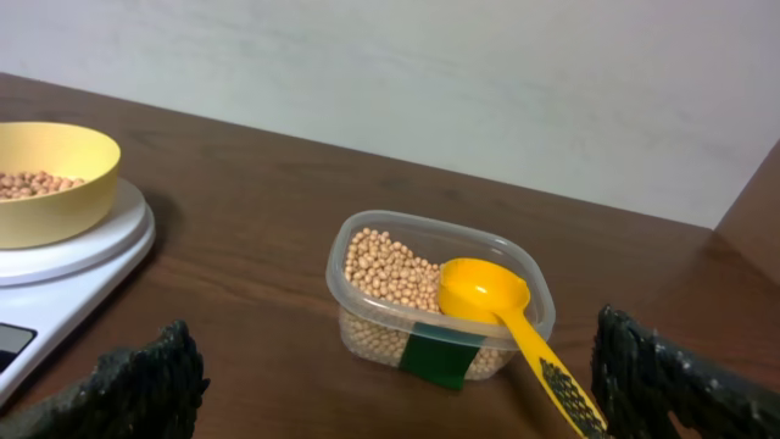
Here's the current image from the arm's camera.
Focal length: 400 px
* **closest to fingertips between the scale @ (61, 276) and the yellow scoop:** the yellow scoop
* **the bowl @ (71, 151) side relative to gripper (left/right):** left
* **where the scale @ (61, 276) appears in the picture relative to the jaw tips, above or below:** above
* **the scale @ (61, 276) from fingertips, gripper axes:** 222 mm left, 76 mm down, 152 mm forward
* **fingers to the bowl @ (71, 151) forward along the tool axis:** 236 mm
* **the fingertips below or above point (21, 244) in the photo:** below
